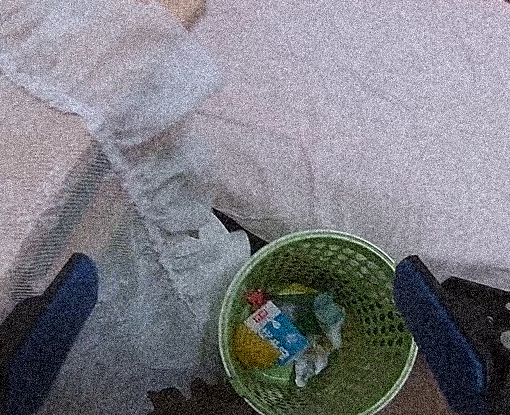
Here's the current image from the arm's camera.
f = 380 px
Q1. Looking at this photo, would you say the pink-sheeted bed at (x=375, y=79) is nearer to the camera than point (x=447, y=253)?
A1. no

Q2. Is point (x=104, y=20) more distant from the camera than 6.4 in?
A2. yes

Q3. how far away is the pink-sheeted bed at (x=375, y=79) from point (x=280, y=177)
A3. Best guess: 10.7 in.

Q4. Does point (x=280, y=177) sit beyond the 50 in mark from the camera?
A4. no

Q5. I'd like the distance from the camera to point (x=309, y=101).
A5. About 24.0 in.

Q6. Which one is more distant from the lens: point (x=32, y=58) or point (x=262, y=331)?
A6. Probably point (x=262, y=331).

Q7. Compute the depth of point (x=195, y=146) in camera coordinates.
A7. I'd say 12.1 in.

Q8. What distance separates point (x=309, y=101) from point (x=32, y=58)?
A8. About 18.5 in, straight-line.

